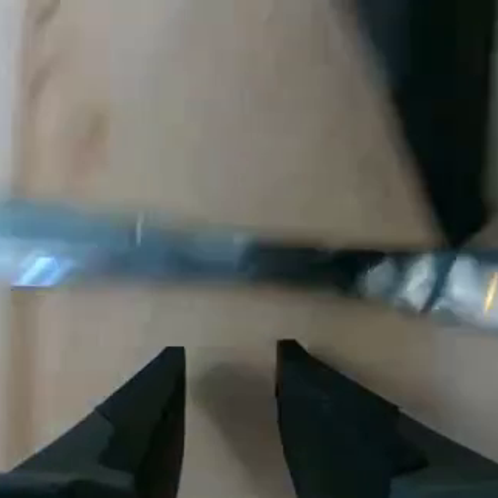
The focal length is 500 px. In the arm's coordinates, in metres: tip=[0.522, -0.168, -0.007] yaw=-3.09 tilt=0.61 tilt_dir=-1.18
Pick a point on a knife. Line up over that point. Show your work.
Knife: at (200, 263)
Spot straight below the gripper: (233, 370)
Gap right in the image ~ -0.005 m
Gap up in the image ~ 0.022 m
Image right, in the arm's axes = (cos(yaw), sin(yaw)) = (cos(-3.09), sin(-3.09)) = (-0.999, -0.052)
Image up, in the arm's axes = (-sin(yaw), cos(yaw)) = (0.052, -0.999)
Move = gap right * image right + gap up * image up = -0.005 * (-0.999, -0.052) + 0.022 * (0.052, -0.999) = (0.006, -0.022) m
Goal = tip + move = (0.522, -0.168) + (0.006, -0.022) = (0.528, -0.190) m
Distance to move = sqrt(0.006**2 + (-0.022)**2) = 0.023 m
Already lined up (within 0.02 m)? 0.023 >= 0.02, so no
